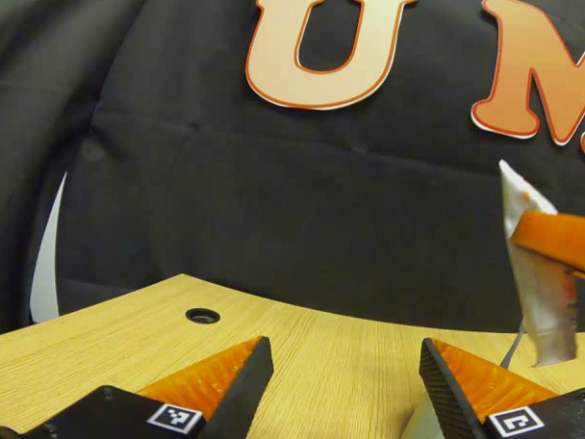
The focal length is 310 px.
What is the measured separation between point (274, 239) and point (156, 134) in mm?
340

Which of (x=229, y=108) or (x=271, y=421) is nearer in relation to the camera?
(x=271, y=421)

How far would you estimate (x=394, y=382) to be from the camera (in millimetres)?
340

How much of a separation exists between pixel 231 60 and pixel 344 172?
1.142 ft

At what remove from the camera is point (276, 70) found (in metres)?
0.508

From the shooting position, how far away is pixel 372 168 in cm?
49.3

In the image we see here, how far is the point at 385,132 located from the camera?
0.476m

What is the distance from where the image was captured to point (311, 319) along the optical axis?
1.724ft

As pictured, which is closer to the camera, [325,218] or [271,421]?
[271,421]

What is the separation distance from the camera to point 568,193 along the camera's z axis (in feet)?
1.239

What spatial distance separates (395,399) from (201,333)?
0.949 ft

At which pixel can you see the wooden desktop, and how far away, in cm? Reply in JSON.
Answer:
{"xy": [330, 365], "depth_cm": 38.1}

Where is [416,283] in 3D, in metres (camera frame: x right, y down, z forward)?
(0.215, 0.132, 0.502)

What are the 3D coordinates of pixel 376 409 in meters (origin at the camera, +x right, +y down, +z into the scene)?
(0.084, 0.251, 0.283)

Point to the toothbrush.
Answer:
[511,346]

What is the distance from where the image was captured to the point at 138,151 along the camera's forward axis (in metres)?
0.560

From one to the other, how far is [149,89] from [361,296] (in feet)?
2.052

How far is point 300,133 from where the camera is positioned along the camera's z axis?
515 mm

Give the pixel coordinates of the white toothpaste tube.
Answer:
(548, 317)

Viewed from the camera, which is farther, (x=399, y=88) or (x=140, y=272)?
(x=140, y=272)
